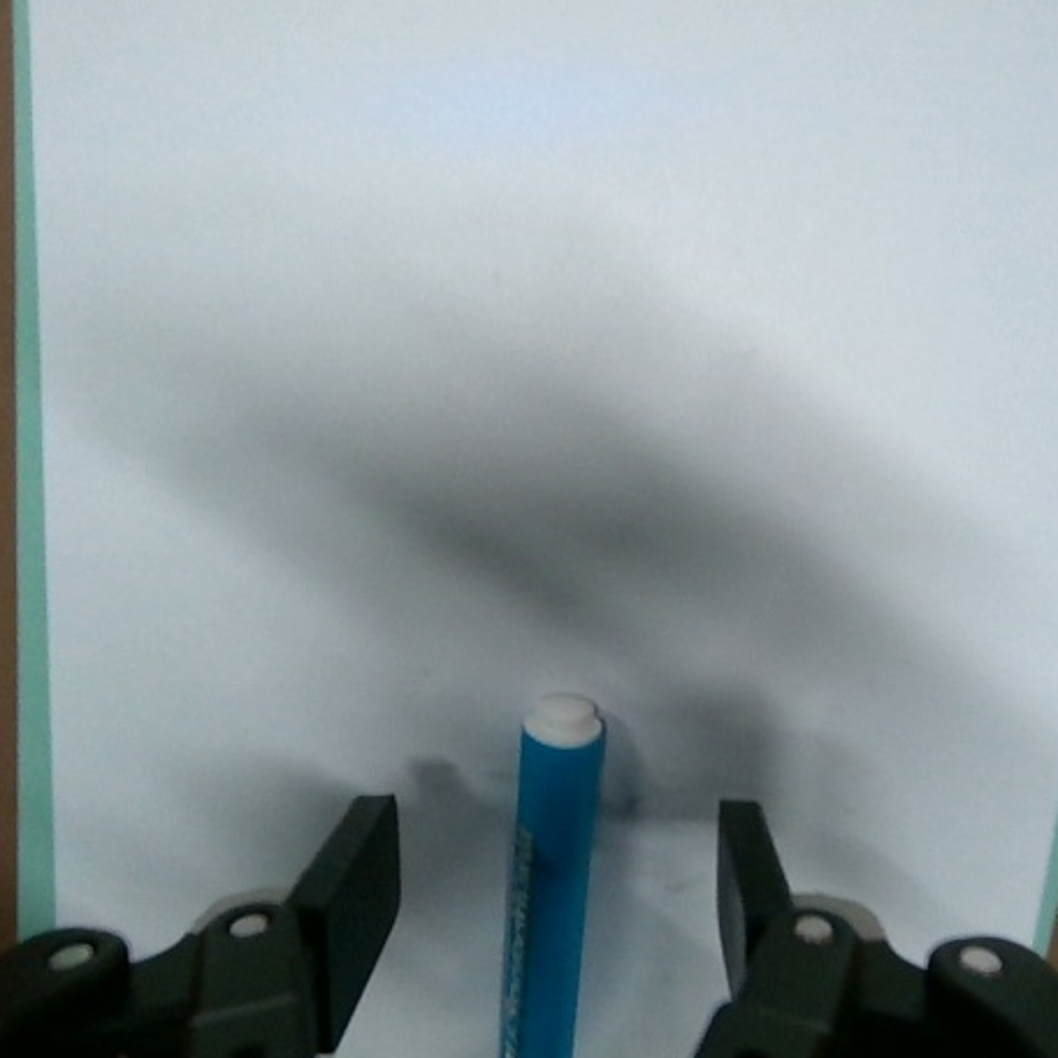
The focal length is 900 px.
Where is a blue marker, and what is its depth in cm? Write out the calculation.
Position in the image: (548, 889)
Endpoints: (509, 882), (588, 890)
Span in the image = √((588 - 509)² + (890 - 882)²) = 79 px
Real span ≈ 1.6 cm
Depth = focal length · real span / span in the image = 900 · 1.6 / 79 = 18.2 cm
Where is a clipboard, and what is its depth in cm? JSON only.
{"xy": [571, 307], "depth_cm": 16.9}
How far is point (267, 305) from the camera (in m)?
0.169
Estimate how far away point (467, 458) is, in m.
0.174
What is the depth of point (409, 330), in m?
0.169
